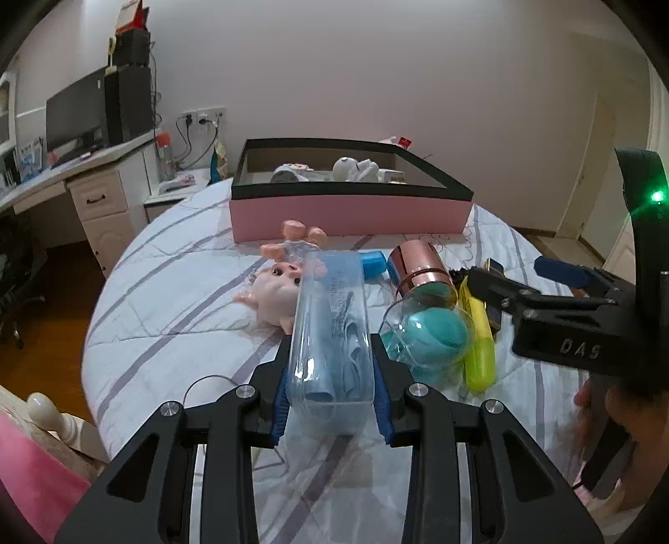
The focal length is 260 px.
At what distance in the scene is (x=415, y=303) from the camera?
0.159m

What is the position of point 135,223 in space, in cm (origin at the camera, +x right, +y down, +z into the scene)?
(-81.7, -22.0, 85.3)

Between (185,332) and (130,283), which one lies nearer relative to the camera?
(185,332)

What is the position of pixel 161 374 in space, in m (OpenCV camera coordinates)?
(-0.101, 0.060, 0.123)

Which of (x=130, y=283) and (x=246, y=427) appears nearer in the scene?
(x=246, y=427)

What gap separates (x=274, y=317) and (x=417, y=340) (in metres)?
0.087

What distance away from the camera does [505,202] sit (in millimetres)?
1811

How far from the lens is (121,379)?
0.369 ft

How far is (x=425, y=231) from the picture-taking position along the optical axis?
0.286 m

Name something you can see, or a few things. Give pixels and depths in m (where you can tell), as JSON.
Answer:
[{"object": "clear shell", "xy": [435, 334]}, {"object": "pink doll", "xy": [277, 288], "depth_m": 0.154}, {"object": "rose-gold cylinder", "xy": [422, 272], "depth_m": 0.170}, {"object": "clear plastic case", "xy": [330, 317]}]

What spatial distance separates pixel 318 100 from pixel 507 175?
1.625m

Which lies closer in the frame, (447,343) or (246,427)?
(246,427)

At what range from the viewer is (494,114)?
4.215 ft

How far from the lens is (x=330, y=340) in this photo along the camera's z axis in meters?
0.094

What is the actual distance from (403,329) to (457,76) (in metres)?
1.769

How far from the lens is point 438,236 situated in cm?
28.7

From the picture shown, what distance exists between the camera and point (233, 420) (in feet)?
0.202

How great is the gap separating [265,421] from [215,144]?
1319mm
